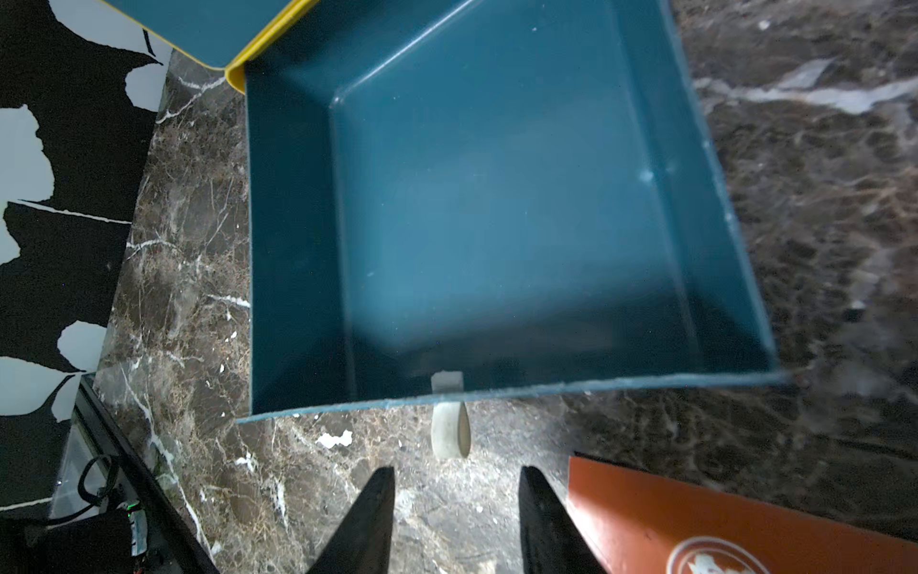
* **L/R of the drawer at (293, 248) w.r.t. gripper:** left
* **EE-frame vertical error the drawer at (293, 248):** 2.9 cm up
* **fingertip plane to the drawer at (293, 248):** 10.9 cm
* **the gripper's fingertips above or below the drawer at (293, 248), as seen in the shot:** below
